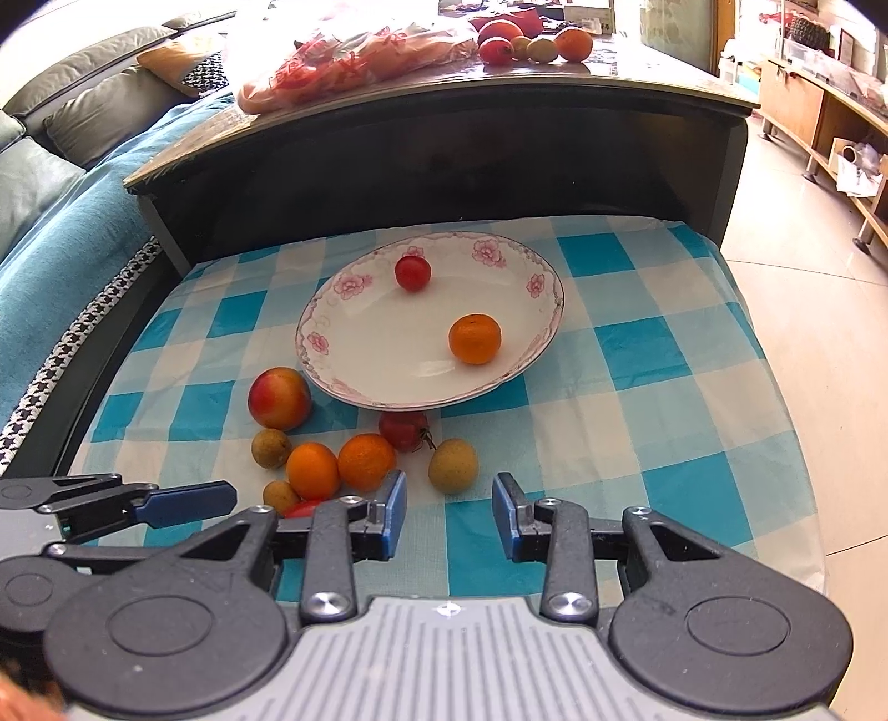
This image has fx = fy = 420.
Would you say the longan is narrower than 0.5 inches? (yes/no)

No

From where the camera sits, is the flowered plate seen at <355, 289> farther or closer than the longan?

farther

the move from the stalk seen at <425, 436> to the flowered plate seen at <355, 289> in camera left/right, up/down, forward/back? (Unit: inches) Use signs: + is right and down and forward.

[-2.4, -4.2, +3.1]

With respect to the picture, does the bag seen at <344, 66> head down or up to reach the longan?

down

